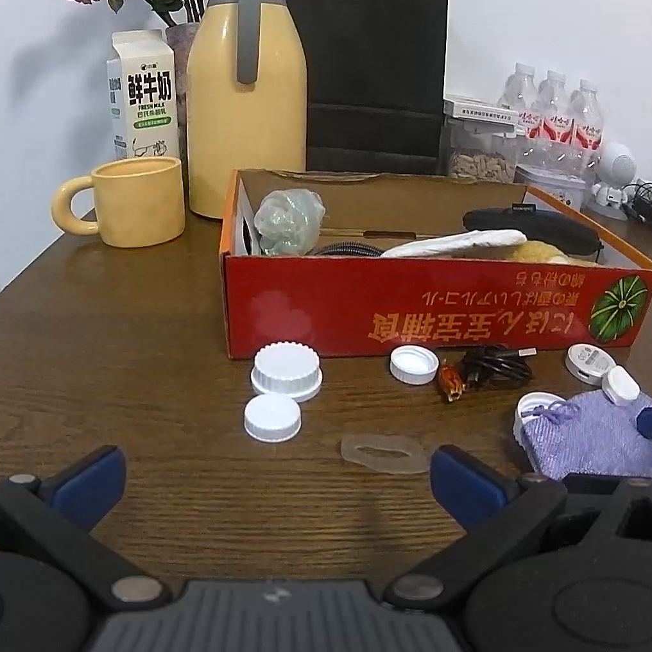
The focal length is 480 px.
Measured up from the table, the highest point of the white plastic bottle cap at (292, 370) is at 0.7 in.
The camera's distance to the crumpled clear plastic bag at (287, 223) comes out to 16.2 in.
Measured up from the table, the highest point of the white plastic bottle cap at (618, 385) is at 0.8 in.
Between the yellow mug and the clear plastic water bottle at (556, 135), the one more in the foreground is the yellow mug.
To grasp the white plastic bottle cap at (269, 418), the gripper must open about 1.1 in.
